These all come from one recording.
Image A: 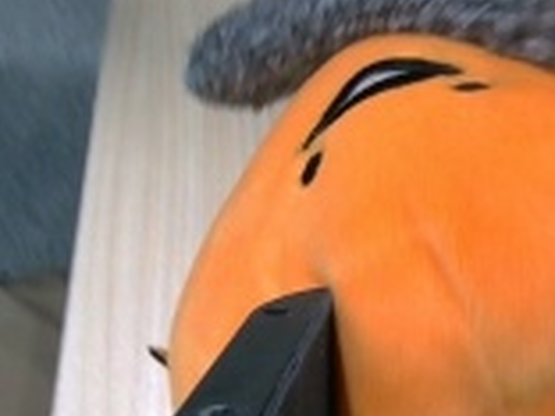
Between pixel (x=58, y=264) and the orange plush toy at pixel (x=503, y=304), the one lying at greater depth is pixel (x=58, y=264).
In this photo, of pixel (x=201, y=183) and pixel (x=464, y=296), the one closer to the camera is pixel (x=464, y=296).
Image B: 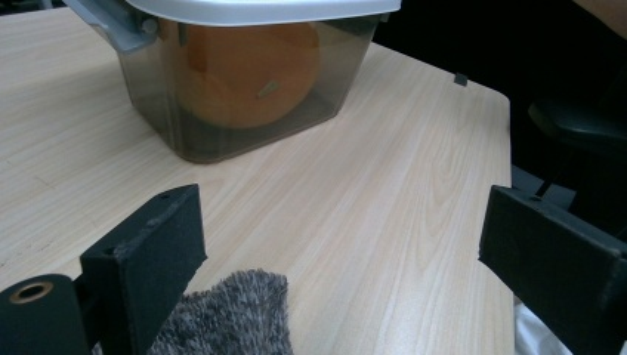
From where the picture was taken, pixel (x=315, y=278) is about 8 in away.
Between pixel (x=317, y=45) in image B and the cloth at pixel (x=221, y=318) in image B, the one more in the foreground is the cloth at pixel (x=221, y=318) in image B.
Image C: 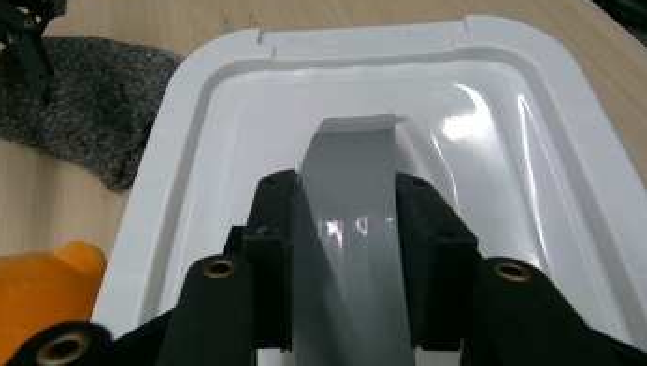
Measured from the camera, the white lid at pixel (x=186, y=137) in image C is 7 in away.
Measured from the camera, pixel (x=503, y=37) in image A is 5 in away.
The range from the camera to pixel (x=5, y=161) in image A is 50 in.
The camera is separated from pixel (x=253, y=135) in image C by 7 in.
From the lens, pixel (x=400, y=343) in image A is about 3 in away.
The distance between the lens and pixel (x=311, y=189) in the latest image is 4 in.
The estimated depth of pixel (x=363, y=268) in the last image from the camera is 3 in.
